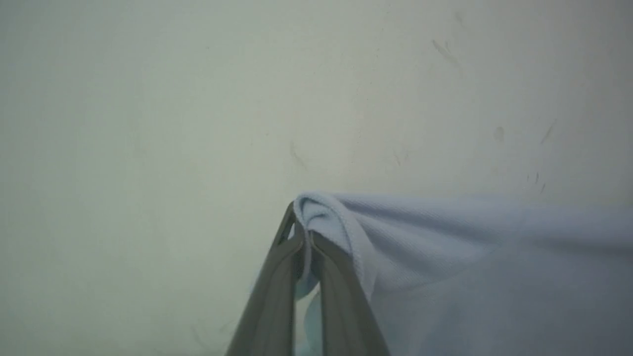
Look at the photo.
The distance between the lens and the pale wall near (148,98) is 20.5 cm.
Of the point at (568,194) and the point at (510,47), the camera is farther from the point at (568,194).
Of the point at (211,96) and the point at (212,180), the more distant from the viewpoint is the point at (212,180).
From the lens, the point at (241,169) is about 24.4 cm away.
